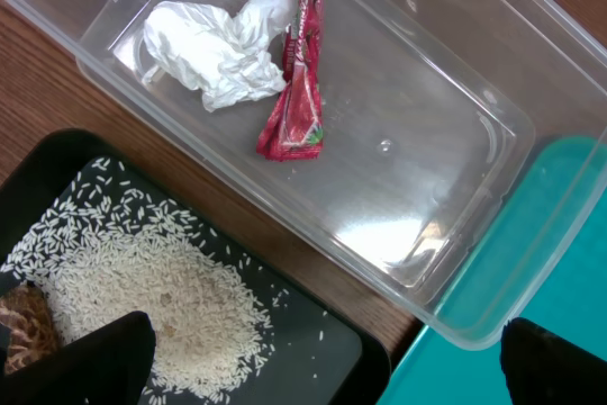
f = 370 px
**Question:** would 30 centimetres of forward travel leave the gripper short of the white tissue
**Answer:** No

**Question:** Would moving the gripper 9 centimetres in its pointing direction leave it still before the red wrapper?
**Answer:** Yes

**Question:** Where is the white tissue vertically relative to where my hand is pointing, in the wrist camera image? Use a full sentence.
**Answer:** Measured in the wrist cam image, the white tissue's vertical distance from the end effector's aim line is 6.1 centimetres up.

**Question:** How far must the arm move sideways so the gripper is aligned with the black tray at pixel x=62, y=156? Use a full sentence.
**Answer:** For the fingers to line up with the black tray, the hand should shift 17.8 centimetres left.

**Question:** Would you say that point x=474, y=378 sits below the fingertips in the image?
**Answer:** Yes.

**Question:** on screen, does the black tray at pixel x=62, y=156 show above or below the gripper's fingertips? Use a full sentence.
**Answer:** The black tray at pixel x=62, y=156 appears above the gripper's fingertips in the photo.

